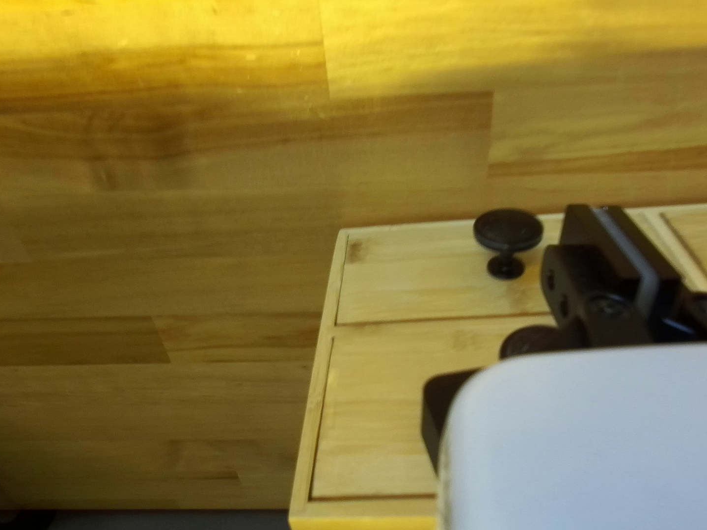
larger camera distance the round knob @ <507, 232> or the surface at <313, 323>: The surface at <313, 323>.
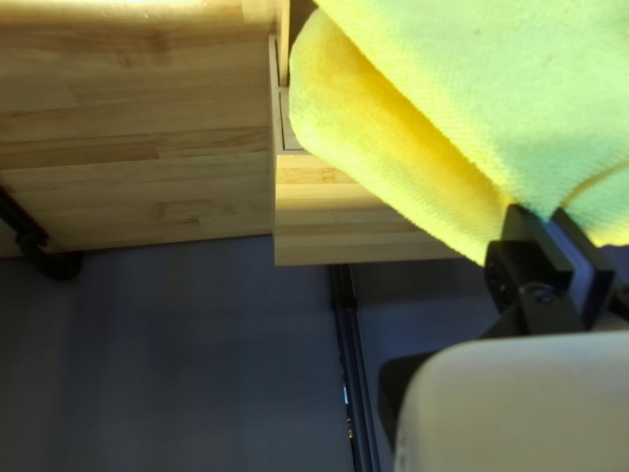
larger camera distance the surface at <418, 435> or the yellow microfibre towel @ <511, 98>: The yellow microfibre towel @ <511, 98>.
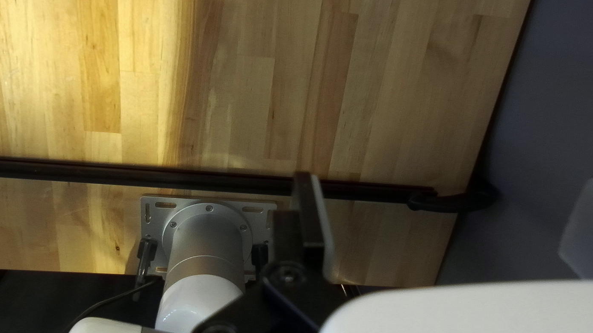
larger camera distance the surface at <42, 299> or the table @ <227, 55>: The surface at <42, 299>.
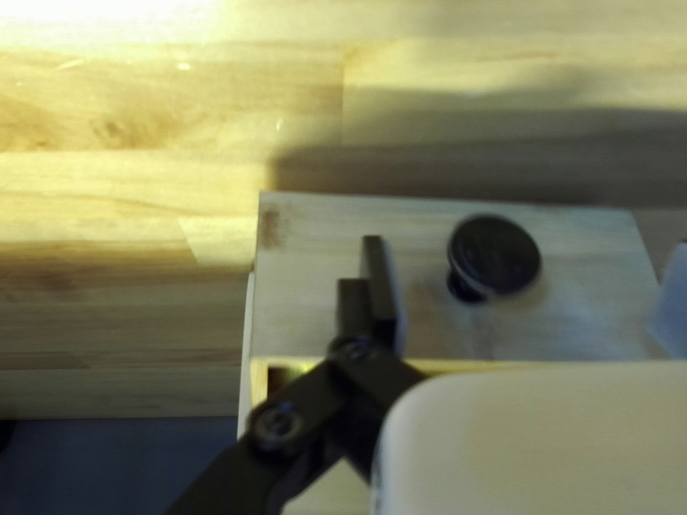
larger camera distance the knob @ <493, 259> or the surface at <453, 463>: The knob @ <493, 259>.
